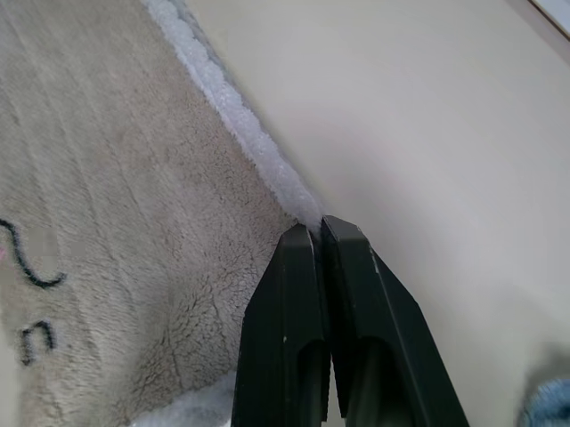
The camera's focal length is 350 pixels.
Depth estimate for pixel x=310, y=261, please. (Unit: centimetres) Approximately 7.2 centimetres
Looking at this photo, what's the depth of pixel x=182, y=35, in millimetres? Approximately 128 millimetres
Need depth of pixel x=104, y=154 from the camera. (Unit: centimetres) Approximately 11.0 centimetres
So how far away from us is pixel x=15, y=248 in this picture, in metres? Approximately 0.098 metres
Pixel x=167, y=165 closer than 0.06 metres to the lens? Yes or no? No
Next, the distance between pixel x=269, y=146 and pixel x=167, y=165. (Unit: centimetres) Approximately 3.2 centimetres
